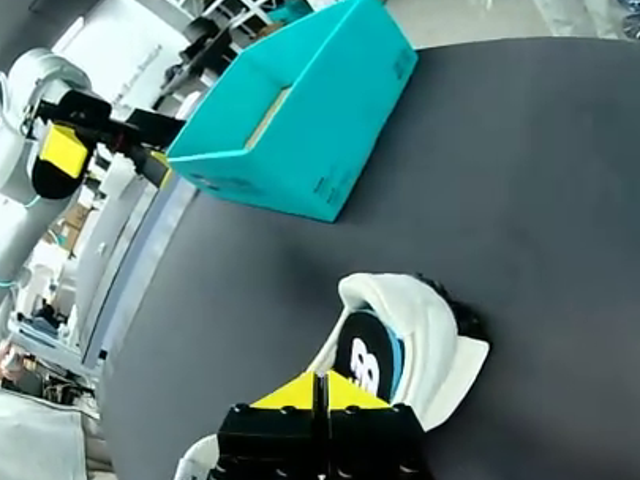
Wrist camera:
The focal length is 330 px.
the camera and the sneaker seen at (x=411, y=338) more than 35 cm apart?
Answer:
no
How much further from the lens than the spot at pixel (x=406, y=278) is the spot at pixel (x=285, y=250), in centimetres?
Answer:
23.9 cm
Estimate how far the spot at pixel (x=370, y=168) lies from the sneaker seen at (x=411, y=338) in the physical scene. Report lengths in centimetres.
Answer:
26.8 cm
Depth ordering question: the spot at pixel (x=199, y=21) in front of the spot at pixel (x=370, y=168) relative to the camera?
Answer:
no
